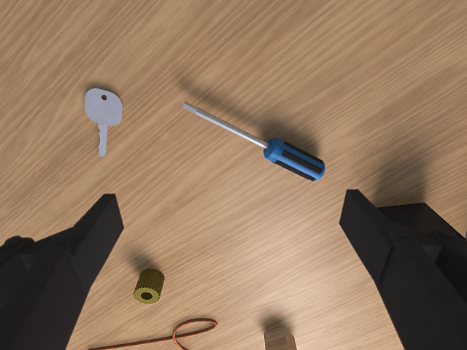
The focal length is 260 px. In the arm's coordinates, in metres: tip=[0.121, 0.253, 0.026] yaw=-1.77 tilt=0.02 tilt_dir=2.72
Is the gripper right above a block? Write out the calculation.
Block: at (279, 340)
Where the gripper would land: (230, 135)
Error right in the picture ≈ 0.057 m
Error up in the picture ≈ -0.264 m
Picture right, in the arm's axes = (cos(yaw), sin(yaw)) = (cos(-1.77), sin(-1.77)) = (-0.198, -0.980)
Picture up, in the arm's axes = (-sin(yaw), cos(yaw)) = (0.980, -0.198)
Move = error right * picture right + error up * picture up = 0.057 * (-0.198, -0.980) + (-0.264) * (0.980, -0.198) = (-0.270, -0.004) m
New position = tip + move = (0.121, 0.253) + (-0.270, -0.004) = (-0.149, 0.249) m
Distance to move = sqrt((-0.270)^2 + (-0.004)^2) = 0.270 m
Lined up (within 0.02 m)? 0.270 >= 0.02, so no
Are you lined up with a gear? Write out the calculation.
Gear: at (150, 285)
Where the gripper would land: (230, 135)
Error right in the picture ≈ -0.083 m
Error up in the picture ≈ -0.153 m
Picture right, in the arm's axes = (cos(yaw), sin(yaw)) = (cos(-1.77), sin(-1.77)) = (-0.198, -0.980)
Picture up, in the arm's axes = (-sin(yaw), cos(yaw)) = (0.980, -0.198)
Move = error right * picture right + error up * picture up = -0.083 * (-0.198, -0.980) + (-0.153) * (0.980, -0.198) = (-0.134, 0.112) m
New position = tip + move = (0.121, 0.253) + (-0.134, 0.112) = (-0.013, 0.365) m
Distance to move = sqrt((-0.134)^2 + 0.112^2) = 0.175 m
Lined up (within 0.02 m)? 0.175 >= 0.02, so no
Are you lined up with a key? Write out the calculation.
Key: at (103, 112)
Where the gripper would land: (230, 135)
Error right in the picture ≈ -0.095 m
Error up in the picture ≈ 0.021 m
Picture right, in the arm's axes = (cos(yaw), sin(yaw)) = (cos(-1.77), sin(-1.77)) = (-0.198, -0.980)
Picture up, in the arm's axes = (-sin(yaw), cos(yaw)) = (0.980, -0.198)
Move = error right * picture right + error up * picture up = -0.095 * (-0.198, -0.980) + 0.021 * (0.980, -0.198) = (0.039, 0.089) m
New position = tip + move = (0.121, 0.253) + (0.039, 0.089) = (0.160, 0.342) m
Distance to move = sqrt(0.039^2 + 0.089^2) = 0.097 m
Lined up (within 0.02 m)? 0.097 >= 0.02, so no
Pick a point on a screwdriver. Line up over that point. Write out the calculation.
Screwdriver: at (272, 149)
Where the gripper would land: (230, 135)
Error right in the picture ≈ 0.032 m
Error up in the picture ≈ -0.005 m
Picture right, in the arm's axes = (cos(yaw), sin(yaw)) = (cos(-1.77), sin(-1.77)) = (-0.198, -0.980)
Picture up, in the arm's axes = (-sin(yaw), cos(yaw)) = (0.980, -0.198)
Move = error right * picture right + error up * picture up = 0.032 * (-0.198, -0.980) + (-0.005) * (0.980, -0.198) = (-0.011, -0.030) m
New position = tip + move = (0.121, 0.253) + (-0.011, -0.030) = (0.110, 0.223) m
Distance to move = sqrt((-0.011)^2 + (-0.030)^2) = 0.032 m
Lined up before the move (within 0.02 m)? 0.032 >= 0.02, so no
